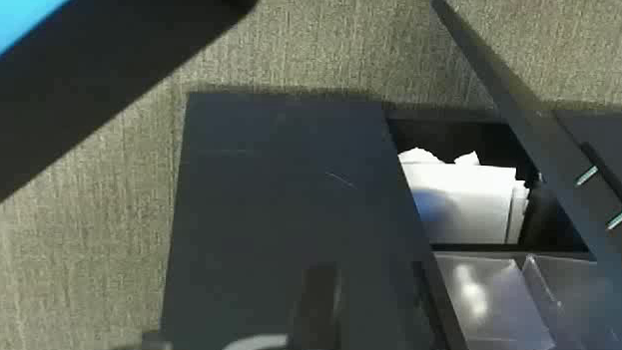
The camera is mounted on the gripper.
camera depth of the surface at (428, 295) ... 0.80 m
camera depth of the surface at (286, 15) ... 1.24 m
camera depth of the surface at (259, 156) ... 1.07 m
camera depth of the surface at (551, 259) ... 0.96 m
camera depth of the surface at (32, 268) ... 1.43 m
